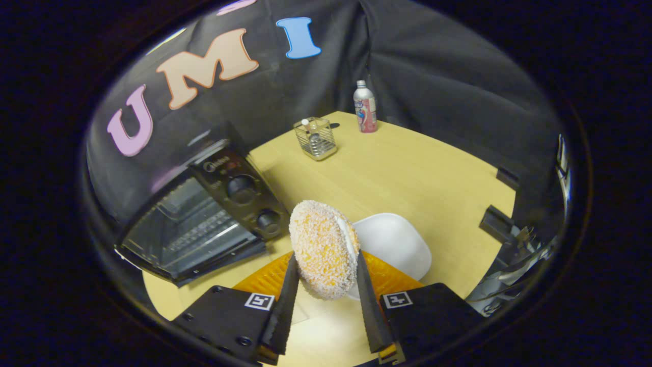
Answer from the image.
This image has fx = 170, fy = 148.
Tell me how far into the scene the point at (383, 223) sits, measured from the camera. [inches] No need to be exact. 9
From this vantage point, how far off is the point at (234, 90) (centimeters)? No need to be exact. 41
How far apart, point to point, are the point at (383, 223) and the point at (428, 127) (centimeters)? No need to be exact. 71
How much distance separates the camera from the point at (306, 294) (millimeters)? 181
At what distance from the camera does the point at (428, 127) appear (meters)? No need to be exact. 0.66
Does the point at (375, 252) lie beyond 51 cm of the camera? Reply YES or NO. NO.
